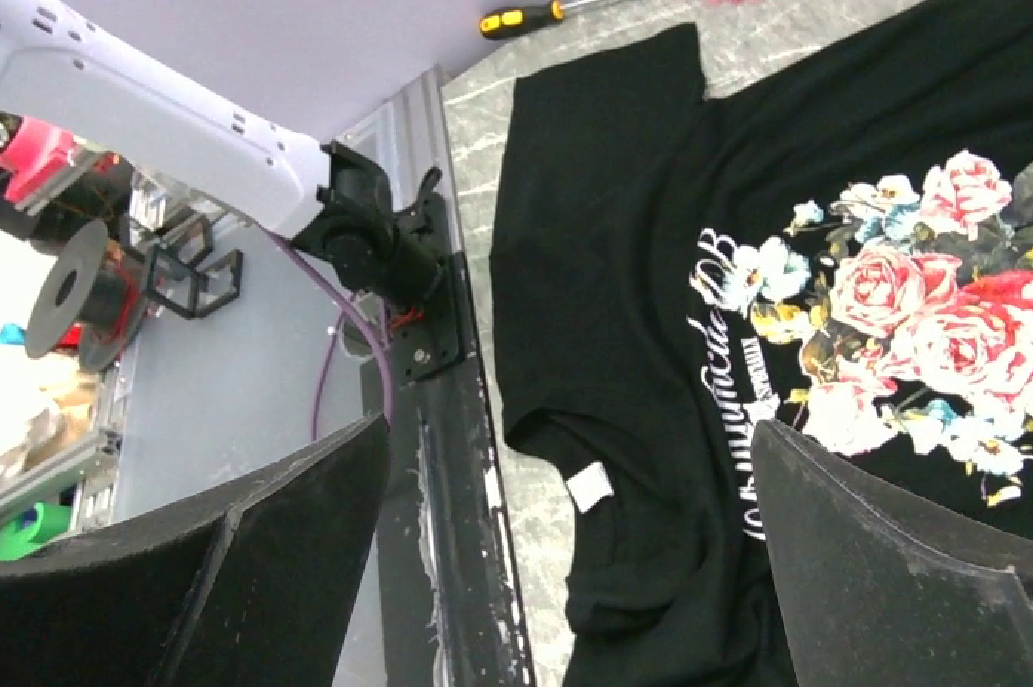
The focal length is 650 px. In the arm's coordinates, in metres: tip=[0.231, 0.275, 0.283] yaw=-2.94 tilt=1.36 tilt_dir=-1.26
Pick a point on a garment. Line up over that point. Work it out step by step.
Garment: pixel (866, 259)
Going straight down, the gripper lands at: (799, 573)
Gap right in the image ≈ 0.069 m
Gap up in the image ≈ 0.190 m
Image right, in the arm's axes = (cos(yaw), sin(yaw)) = (cos(-2.94), sin(-2.94)) = (-0.980, -0.200)
Image up, in the arm's axes = (-sin(yaw), cos(yaw)) = (0.200, -0.980)
Move = gap right × image right + gap up × image up = 0.069 × (-0.980, -0.200) + 0.190 × (0.200, -0.980) = (-0.030, -0.200) m
Target = tip + move = (0.231, 0.275) + (-0.030, -0.200) = (0.201, 0.075) m
Distance to move = √((-0.030)² + (-0.200)²) = 0.202 m
Already lined up (within 0.02 m)? 0.202 ≥ 0.02, so no
